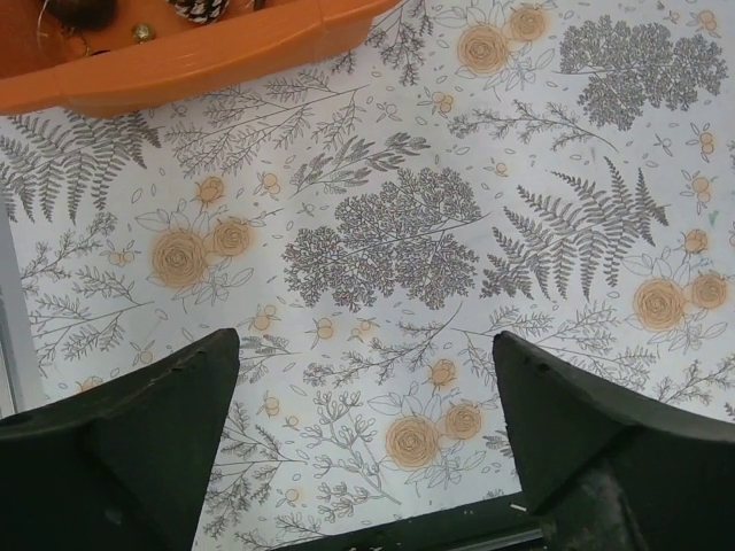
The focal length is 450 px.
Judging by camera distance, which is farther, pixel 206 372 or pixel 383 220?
pixel 383 220

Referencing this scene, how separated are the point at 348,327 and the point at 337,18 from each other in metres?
0.200

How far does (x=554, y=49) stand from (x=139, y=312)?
14.71 inches

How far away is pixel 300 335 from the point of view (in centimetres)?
33.2

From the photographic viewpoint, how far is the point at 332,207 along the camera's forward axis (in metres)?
0.336

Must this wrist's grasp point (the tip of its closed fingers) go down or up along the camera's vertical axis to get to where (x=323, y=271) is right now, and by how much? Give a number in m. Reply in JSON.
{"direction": "up", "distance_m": 0.025}

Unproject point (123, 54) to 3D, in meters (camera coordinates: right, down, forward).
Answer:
(-0.124, -0.114, 0.224)

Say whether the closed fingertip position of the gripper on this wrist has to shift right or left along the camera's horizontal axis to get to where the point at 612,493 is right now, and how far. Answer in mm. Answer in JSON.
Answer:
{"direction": "right", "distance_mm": 44}

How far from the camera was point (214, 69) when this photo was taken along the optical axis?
228 millimetres

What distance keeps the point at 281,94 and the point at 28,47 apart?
0.156 meters

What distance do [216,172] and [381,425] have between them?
225mm

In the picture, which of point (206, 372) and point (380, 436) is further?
point (380, 436)

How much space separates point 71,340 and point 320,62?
280 millimetres

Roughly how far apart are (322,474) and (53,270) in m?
0.251

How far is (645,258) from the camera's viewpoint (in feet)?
1.115

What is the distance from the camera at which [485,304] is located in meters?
0.336

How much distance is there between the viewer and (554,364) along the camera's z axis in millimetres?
108

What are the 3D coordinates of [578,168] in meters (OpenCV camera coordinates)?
(0.160, -0.085, 0.341)

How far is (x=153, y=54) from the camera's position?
0.739ft

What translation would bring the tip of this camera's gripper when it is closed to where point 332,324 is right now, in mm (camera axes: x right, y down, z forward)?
(-25, 14, 184)

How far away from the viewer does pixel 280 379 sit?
33.1cm

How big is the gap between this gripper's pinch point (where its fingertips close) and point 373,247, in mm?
191

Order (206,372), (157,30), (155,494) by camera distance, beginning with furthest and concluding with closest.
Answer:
(157,30) → (206,372) → (155,494)

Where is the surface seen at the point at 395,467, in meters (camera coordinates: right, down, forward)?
(0.020, 0.140, 0.331)

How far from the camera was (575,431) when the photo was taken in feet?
0.292

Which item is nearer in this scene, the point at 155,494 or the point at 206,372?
the point at 155,494

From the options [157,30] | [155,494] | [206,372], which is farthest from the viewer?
[157,30]
